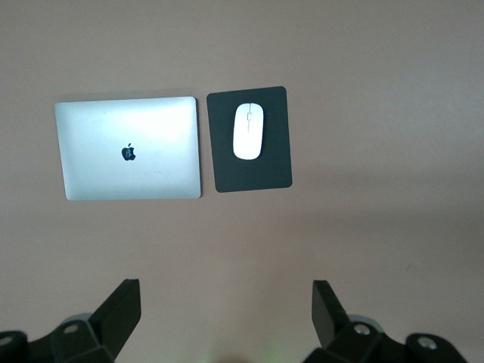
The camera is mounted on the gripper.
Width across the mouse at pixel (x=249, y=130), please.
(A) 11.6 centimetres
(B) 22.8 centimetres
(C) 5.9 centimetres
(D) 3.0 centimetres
C
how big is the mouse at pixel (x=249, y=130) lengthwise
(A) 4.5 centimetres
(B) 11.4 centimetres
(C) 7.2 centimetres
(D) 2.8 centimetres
B
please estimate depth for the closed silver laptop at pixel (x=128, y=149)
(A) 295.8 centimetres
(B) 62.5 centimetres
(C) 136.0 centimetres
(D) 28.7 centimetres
B
